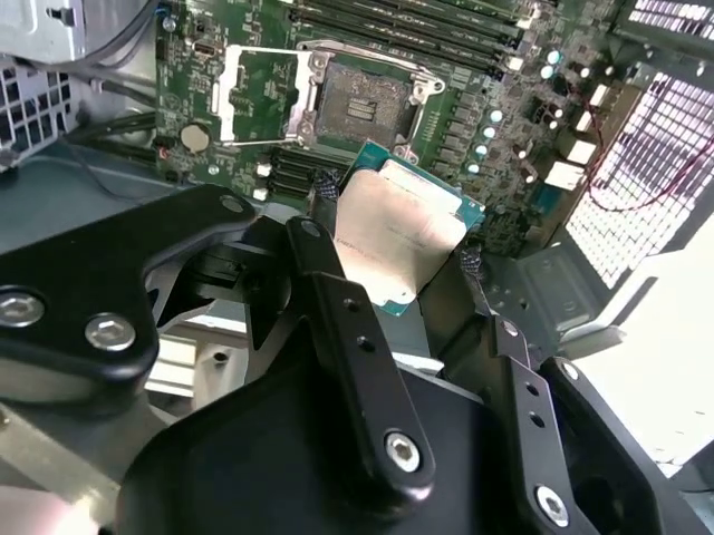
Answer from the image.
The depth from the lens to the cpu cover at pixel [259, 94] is 0.309 meters.
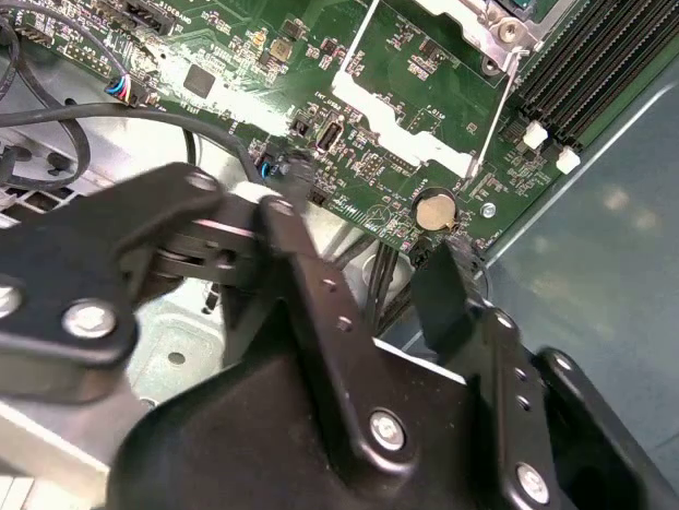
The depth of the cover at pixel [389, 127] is 0.195 meters.
